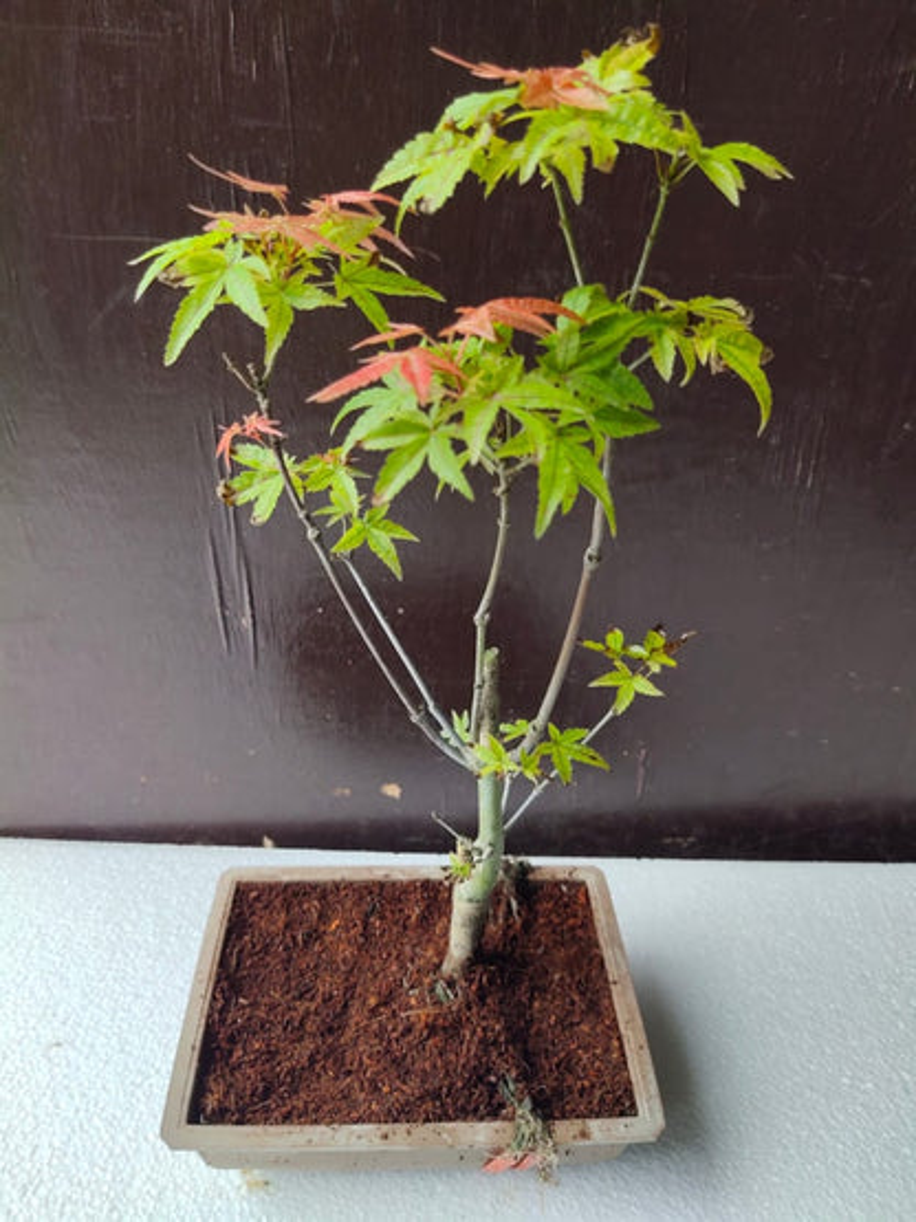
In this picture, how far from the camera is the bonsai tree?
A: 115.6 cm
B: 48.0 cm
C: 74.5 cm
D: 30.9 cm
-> B
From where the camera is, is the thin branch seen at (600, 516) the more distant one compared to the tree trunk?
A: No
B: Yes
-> A
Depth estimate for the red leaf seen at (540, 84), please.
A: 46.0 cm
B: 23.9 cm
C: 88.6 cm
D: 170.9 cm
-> A
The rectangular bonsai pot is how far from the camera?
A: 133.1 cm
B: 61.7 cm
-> B
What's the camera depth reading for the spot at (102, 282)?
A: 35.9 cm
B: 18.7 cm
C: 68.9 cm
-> C
